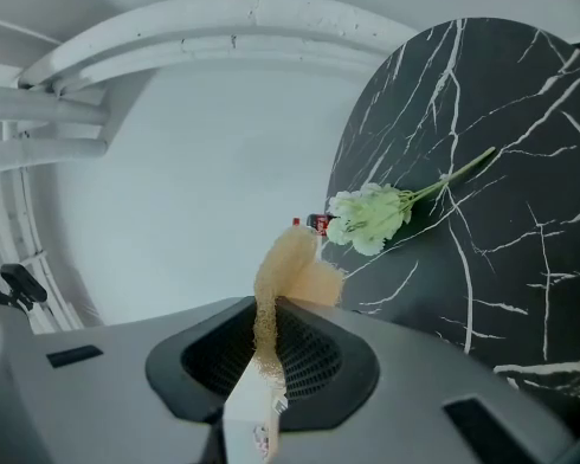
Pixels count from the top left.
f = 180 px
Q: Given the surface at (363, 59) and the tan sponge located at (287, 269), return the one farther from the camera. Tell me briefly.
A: The surface at (363, 59), by depth.
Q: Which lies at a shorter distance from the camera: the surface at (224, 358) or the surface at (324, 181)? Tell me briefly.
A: the surface at (224, 358)
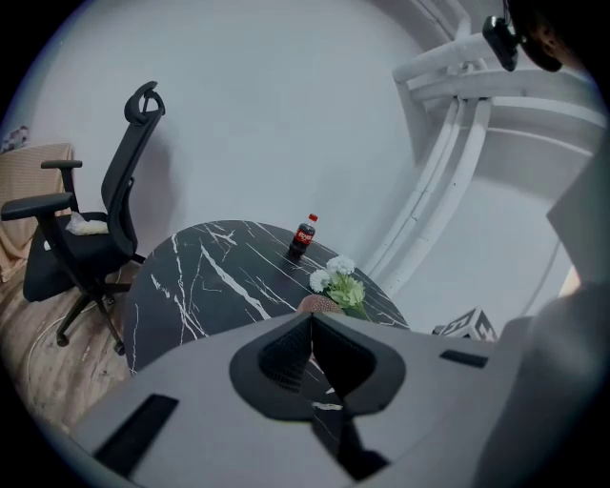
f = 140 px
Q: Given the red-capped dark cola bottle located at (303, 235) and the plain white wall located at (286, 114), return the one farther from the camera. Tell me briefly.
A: The plain white wall, by depth.
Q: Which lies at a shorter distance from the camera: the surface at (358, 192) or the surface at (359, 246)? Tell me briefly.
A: the surface at (358, 192)
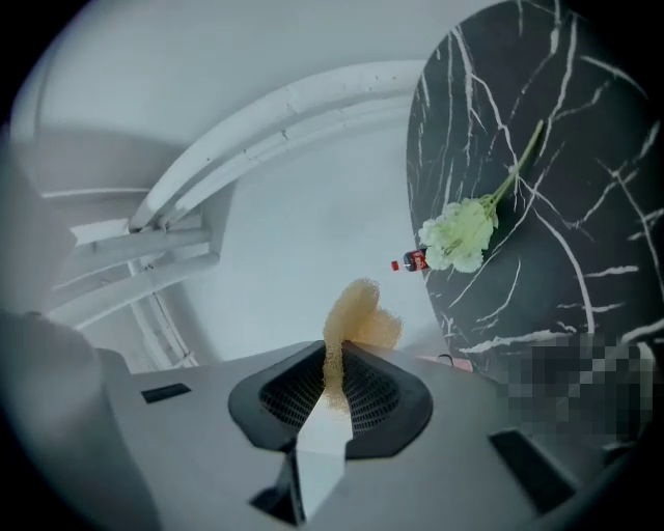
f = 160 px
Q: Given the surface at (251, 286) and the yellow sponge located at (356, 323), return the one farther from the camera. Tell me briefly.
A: The surface at (251, 286), by depth.
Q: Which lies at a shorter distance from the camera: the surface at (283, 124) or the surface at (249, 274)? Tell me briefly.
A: the surface at (283, 124)
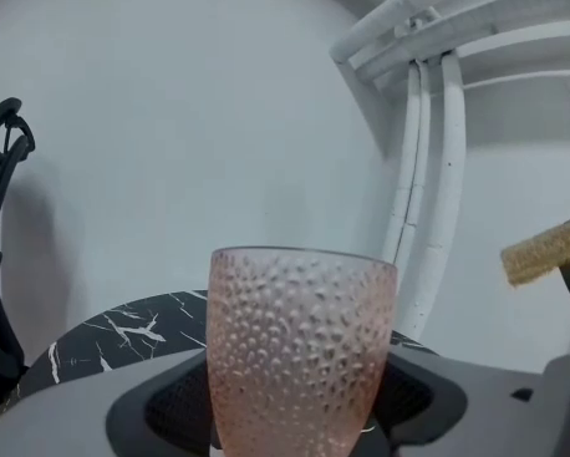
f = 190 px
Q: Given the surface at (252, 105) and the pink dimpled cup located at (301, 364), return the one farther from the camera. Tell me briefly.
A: The surface at (252, 105), by depth.
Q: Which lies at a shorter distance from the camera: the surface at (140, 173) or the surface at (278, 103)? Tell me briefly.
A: the surface at (140, 173)
